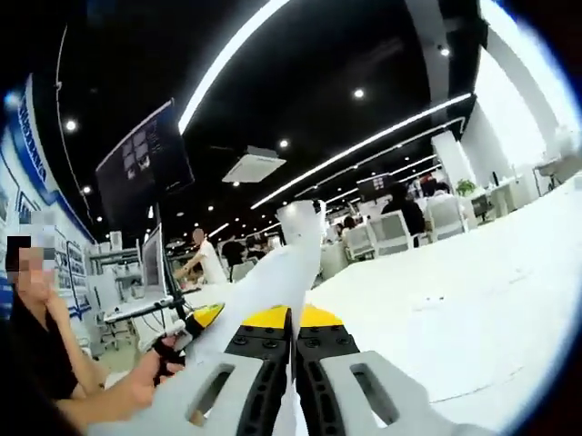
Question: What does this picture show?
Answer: A wide-angle view over a white surface in a busy office with a dark ceiling and strip lights, with gripper jaws at the bottom and a person seated on the left.

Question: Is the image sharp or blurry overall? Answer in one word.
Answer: Blurry

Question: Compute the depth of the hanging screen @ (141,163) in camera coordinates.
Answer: ~0.58 m

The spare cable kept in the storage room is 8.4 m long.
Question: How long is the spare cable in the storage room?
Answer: 8.4 m

